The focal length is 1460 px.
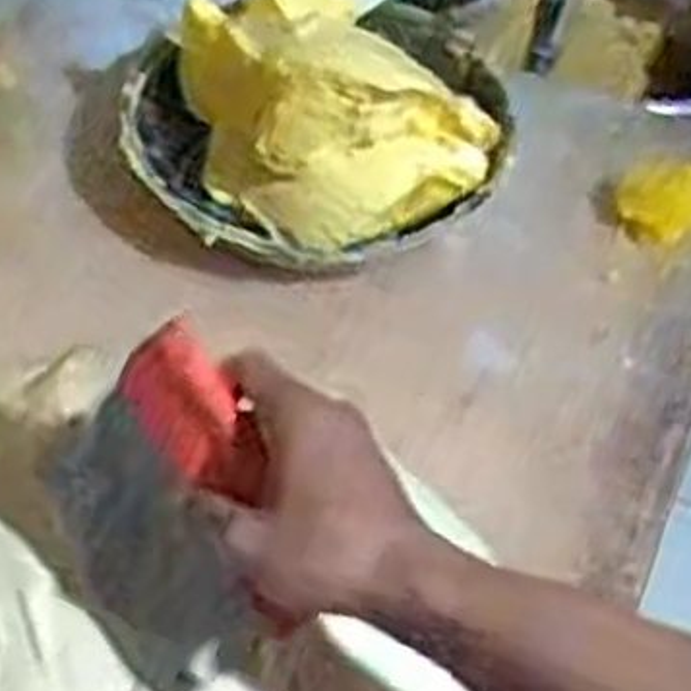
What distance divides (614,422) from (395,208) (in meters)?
0.19

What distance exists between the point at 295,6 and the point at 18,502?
1.296 feet

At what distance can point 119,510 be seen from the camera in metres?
0.65

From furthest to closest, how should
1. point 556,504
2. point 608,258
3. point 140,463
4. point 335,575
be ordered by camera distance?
point 608,258 → point 556,504 → point 140,463 → point 335,575

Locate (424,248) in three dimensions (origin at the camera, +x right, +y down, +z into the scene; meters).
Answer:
(0.048, -0.059, 0.895)

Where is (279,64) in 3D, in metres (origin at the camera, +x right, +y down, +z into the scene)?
(-0.039, -0.166, 0.862)

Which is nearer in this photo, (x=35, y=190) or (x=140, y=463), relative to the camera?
(x=140, y=463)

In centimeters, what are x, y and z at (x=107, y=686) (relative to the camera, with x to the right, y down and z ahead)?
(-10.6, 15.1, 64.8)

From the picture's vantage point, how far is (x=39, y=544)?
702 mm

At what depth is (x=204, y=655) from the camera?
2.112 ft

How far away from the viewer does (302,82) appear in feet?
2.85

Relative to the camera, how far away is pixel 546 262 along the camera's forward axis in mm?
945

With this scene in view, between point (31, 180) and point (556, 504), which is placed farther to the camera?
point (31, 180)

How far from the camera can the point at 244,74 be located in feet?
2.88

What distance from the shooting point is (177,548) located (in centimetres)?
63.3

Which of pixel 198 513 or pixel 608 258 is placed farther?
pixel 608 258

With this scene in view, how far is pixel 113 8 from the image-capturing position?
3.792 ft

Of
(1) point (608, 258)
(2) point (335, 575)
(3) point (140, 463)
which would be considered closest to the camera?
(2) point (335, 575)

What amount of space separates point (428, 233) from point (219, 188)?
0.489 feet

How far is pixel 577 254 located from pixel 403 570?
16.96 inches

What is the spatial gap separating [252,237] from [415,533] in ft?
1.20

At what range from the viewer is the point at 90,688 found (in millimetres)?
649

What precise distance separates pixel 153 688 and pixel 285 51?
1.274ft
